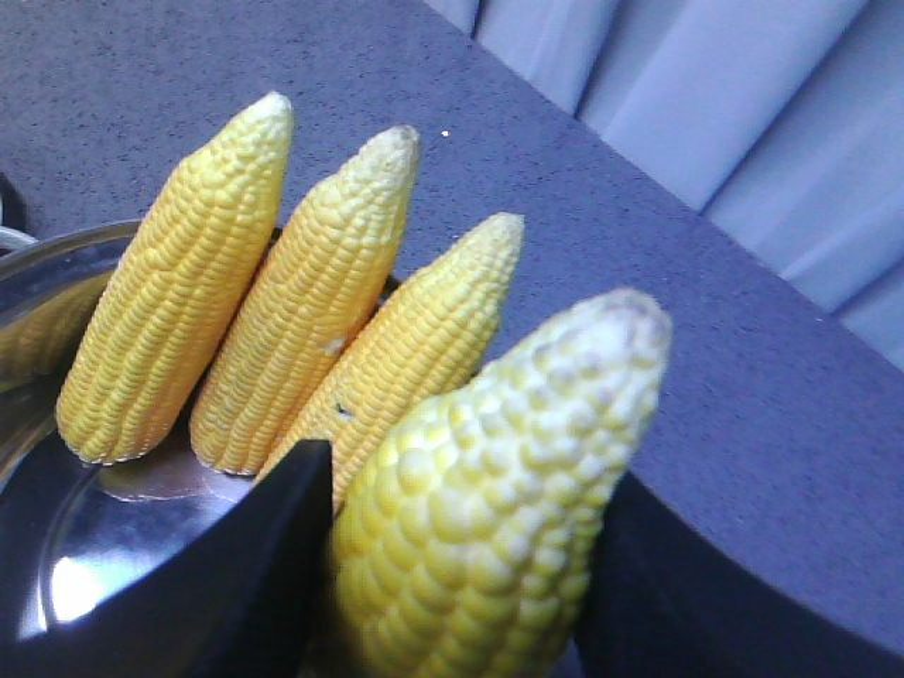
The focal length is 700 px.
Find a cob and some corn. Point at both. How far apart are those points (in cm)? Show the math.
Cob: pixel (466, 528), depth ~ 9.1 cm
Corn: pixel (184, 274), depth ~ 24.7 cm
Offset in the image plane ~ 10.5 cm
Depth offset = 24.7 - 9.1 = 15.6 cm
Distance = sqrt(offset in the image plane**2 + depth offset**2) = sqrt(10.5**2 + 15.6**2) = 18.8 cm
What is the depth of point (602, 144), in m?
0.584
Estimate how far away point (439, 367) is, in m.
0.243
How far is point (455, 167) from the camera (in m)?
0.539
